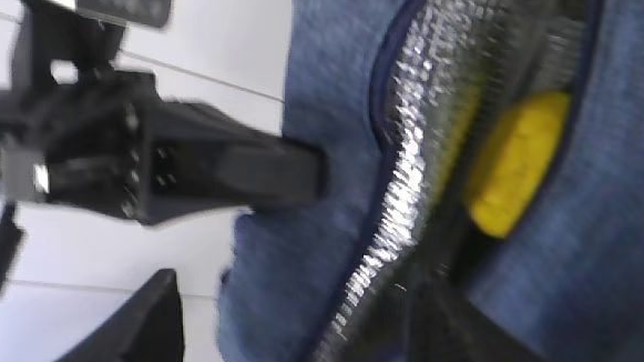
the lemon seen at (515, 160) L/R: right
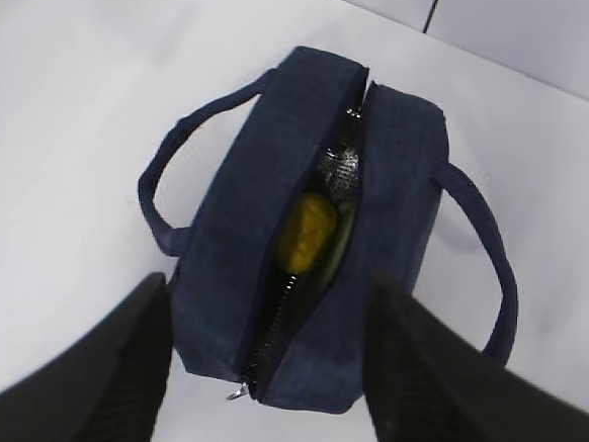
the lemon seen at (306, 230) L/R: right
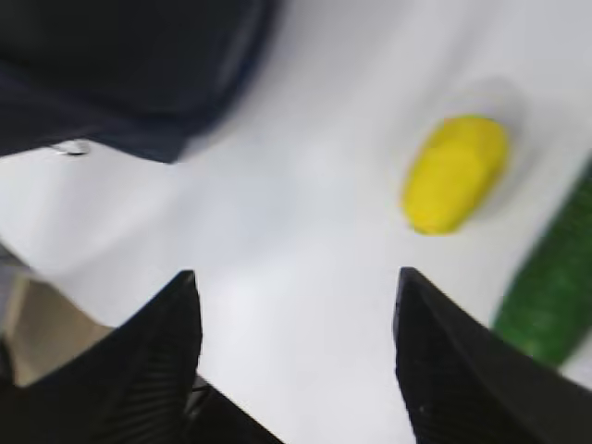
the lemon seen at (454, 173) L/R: right
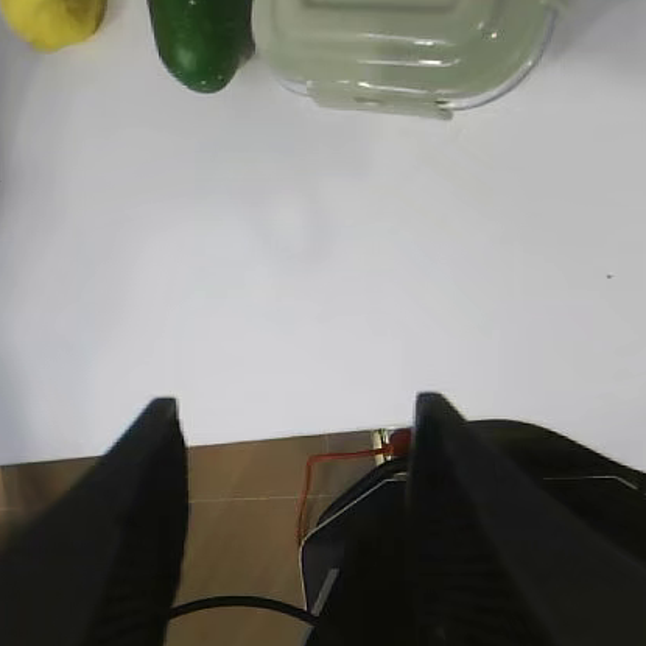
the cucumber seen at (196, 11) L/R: left
